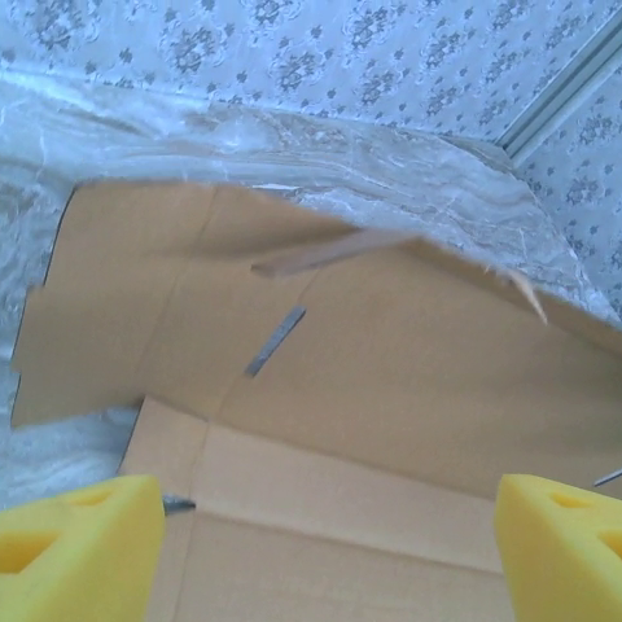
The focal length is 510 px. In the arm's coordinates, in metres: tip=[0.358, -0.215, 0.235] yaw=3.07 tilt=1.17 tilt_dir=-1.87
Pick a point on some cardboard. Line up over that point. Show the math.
Cardboard: pixel (342, 465)
Where the gripper would land: below the picture
Error right in the picture: about 0.116 m
Error up in the picture: about 0.099 m
Picture right, in the arm's axes = (cos(yaw), sin(yaw)) = (cos(3.07), sin(3.07)) = (-0.997, 0.072)
Picture up, in the arm's axes = (-sin(yaw), cos(yaw)) = (-0.072, -0.997)
Move = error right * picture right + error up * picture up = 0.116 * (-0.997, 0.072) + 0.099 * (-0.072, -0.997) = (-0.123, -0.090) m
New position = tip + move = (0.358, -0.215) + (-0.123, -0.090) = (0.235, -0.305) m
Distance to move = sqrt((-0.123)^2 + (-0.090)^2) = 0.152 m
Already lined up (within 0.02 m)? 0.152 >= 0.02, so no
